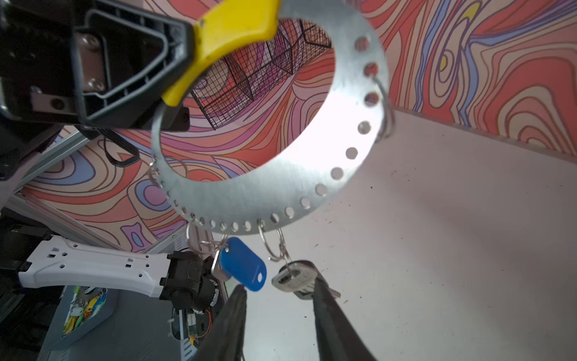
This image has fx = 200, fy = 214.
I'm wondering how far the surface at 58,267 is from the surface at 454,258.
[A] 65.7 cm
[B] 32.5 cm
[A] 65.7 cm
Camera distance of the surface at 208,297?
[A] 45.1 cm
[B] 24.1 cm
[A] 45.1 cm
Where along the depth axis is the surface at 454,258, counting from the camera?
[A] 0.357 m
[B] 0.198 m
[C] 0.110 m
[A] 0.357 m
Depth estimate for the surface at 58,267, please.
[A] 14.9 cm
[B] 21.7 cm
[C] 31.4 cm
[C] 31.4 cm
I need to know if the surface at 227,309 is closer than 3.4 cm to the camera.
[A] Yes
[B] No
[B] No
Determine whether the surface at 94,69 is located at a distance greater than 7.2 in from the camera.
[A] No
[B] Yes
[A] No
